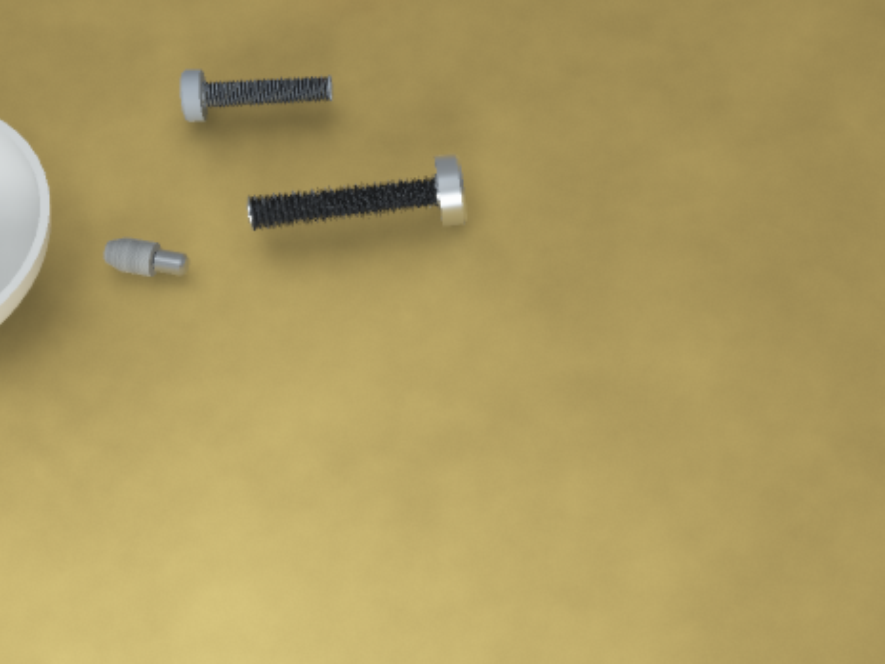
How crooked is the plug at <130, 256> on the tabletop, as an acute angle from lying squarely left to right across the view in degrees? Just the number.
13
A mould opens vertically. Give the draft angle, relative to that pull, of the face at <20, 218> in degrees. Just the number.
40
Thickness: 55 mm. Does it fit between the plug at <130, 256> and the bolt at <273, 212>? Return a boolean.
False
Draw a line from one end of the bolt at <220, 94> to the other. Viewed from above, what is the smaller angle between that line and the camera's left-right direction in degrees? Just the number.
2
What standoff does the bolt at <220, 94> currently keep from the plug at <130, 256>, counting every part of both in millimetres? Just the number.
65
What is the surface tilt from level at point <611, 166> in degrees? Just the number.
0
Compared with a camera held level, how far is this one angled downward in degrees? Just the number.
59
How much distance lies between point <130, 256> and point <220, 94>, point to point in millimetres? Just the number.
89
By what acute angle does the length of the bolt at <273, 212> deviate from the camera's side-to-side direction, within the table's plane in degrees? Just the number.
6
